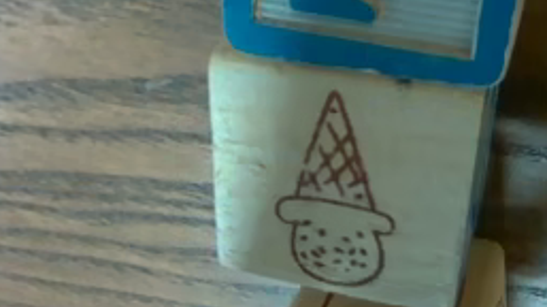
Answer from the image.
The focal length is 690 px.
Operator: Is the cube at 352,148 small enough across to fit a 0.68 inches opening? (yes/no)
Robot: No
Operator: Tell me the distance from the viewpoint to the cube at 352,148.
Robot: ~7.5 centimeters
